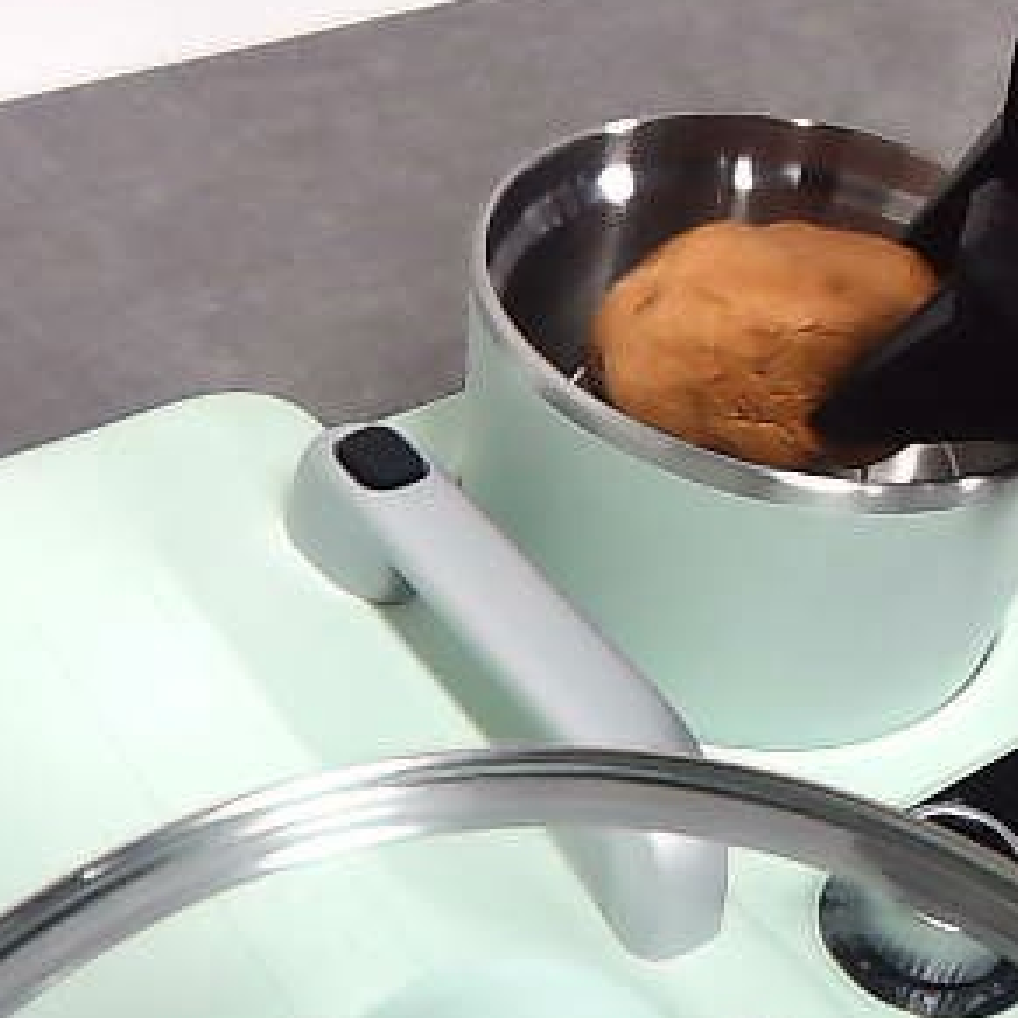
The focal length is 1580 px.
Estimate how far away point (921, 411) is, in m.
0.358
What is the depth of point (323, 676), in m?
0.354
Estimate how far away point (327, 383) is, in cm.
56.4
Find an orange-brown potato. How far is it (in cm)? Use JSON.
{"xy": [725, 337], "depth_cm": 37.2}
